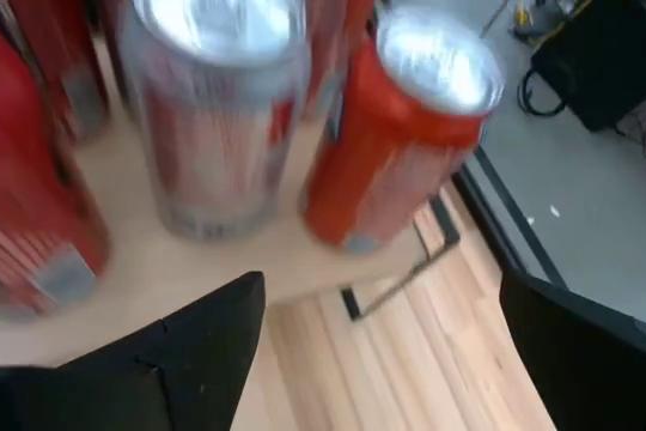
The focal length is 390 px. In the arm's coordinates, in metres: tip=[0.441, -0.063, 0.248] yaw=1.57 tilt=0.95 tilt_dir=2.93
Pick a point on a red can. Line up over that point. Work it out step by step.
Red can: at (402, 133)
Spot straight below the gripper: (274, 397)
Offset right in the picture ~ 0.009 m
Offset up in the picture ~ 0.061 m
Picture right, in the arm's axes = (cos(yaw), sin(yaw)) = (cos(1.57), sin(1.57)) = (0.001, 1.000)
Picture up, in the arm's axes = (-sin(yaw), cos(yaw)) = (-1.000, 0.001)
Move = offset right * picture right + offset up * picture up = 0.009 * (0.001, 1.000) + 0.061 * (-1.000, 0.001) = (-0.061, 0.009) m
Target = tip + move = (0.441, -0.063) + (-0.061, 0.009) = (0.380, -0.054) m
Length of the move = sqrt((-0.061)**2 + 0.009**2) = 0.062 m
Lined up before moving (within 0.02 m)? 0.062 >= 0.02, so no
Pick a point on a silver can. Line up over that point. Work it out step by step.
Silver can: at (212, 109)
Spot straight below the gripper: (274, 397)
Offset right in the picture ~ -0.057 m
Offset up in the picture ~ 0.053 m
Picture right, in the arm's axes = (cos(yaw), sin(yaw)) = (cos(1.57), sin(1.57)) = (0.001, 1.000)
Picture up, in the arm's axes = (-sin(yaw), cos(yaw)) = (-1.000, 0.001)
Move = offset right * picture right + offset up * picture up = -0.057 * (0.001, 1.000) + 0.053 * (-1.000, 0.001) = (-0.053, -0.057) m
Target = tip + move = (0.441, -0.063) + (-0.053, -0.057) = (0.388, -0.120) m
Length of the move = sqrt((-0.053)**2 + (-0.057)**2) = 0.078 m
Lined up before moving (within 0.02 m)? 0.078 >= 0.02, so no
